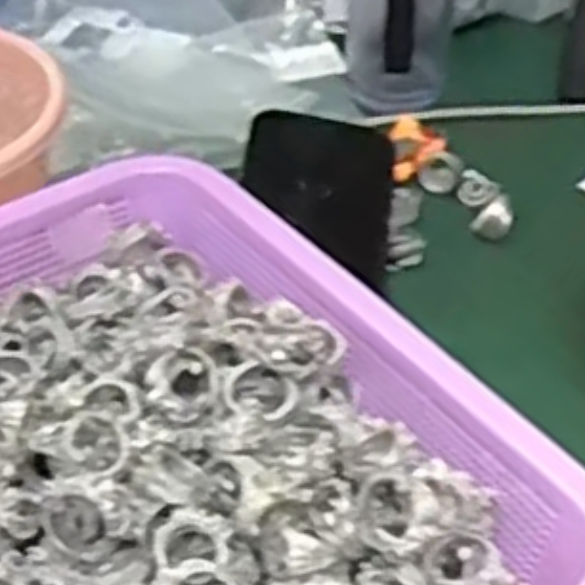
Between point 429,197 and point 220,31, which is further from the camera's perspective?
point 220,31

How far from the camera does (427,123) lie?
720 millimetres

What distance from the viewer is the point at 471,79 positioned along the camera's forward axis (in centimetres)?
83.9

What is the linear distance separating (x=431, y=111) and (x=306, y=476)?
37.2cm

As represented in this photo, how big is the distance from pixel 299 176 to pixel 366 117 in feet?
0.373

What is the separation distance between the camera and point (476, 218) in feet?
2.109

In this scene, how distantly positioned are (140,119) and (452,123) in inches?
7.61

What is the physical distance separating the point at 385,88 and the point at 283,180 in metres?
0.112

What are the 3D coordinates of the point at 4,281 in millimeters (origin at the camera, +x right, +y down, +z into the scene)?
(-129, -5, 522)

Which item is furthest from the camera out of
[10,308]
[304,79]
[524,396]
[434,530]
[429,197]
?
[304,79]

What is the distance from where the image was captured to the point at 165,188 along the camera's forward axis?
1.802 feet

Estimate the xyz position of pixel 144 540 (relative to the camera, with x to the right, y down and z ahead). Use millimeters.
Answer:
(-52, 87, 407)

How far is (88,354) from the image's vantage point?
0.453 meters

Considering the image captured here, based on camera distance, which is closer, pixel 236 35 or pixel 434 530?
pixel 434 530

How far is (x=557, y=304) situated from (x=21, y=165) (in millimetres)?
276

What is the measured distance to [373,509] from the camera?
41.9cm

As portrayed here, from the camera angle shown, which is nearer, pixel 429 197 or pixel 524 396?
pixel 524 396

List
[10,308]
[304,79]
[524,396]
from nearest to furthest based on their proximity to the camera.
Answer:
[10,308]
[524,396]
[304,79]

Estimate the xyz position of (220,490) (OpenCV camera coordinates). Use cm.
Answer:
(-2.6, 7.1, 42.0)

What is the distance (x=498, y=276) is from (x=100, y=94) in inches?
11.31

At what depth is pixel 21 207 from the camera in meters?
0.522

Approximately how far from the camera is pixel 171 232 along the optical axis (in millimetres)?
551

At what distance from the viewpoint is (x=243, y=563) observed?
0.401m
